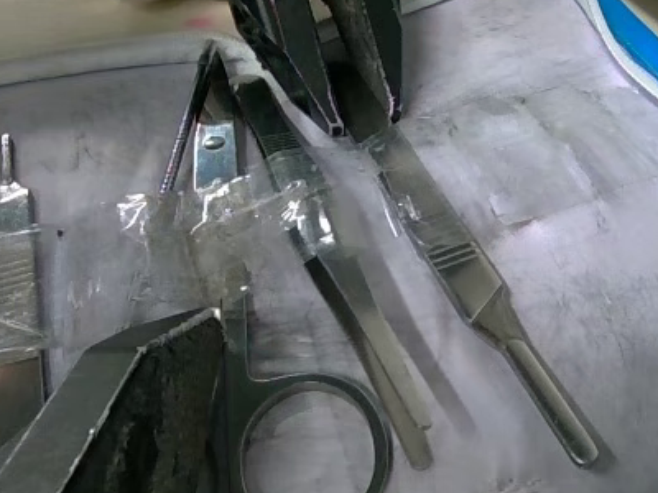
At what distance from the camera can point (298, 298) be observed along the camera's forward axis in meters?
0.115

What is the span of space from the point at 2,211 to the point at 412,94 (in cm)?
9.0

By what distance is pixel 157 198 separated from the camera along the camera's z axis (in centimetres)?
13.1

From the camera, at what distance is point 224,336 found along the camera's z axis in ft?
0.350

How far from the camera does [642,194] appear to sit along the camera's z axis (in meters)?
0.120

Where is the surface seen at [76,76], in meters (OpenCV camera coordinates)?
(-0.063, -0.042, 0.169)

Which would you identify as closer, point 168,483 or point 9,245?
point 168,483

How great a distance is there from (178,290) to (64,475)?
0.193ft

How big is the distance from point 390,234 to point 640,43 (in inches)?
3.36

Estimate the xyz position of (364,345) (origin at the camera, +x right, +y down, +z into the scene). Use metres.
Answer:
(0.006, 0.016, 0.106)

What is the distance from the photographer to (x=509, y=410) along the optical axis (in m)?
0.097

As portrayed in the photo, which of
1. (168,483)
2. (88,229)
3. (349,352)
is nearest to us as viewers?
(168,483)

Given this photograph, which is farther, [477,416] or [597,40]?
[597,40]

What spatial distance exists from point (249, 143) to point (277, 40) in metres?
0.025

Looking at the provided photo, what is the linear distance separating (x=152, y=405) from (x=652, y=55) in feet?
0.457

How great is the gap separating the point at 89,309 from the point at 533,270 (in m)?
0.079

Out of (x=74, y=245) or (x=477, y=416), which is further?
(x=74, y=245)

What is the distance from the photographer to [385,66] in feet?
0.479

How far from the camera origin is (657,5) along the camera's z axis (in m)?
0.176

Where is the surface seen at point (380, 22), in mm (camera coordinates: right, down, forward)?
(12, -51, 149)

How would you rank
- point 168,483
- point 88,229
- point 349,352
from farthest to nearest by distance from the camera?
point 88,229
point 349,352
point 168,483

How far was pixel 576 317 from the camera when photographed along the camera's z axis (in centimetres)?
10.6

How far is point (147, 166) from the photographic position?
0.467ft
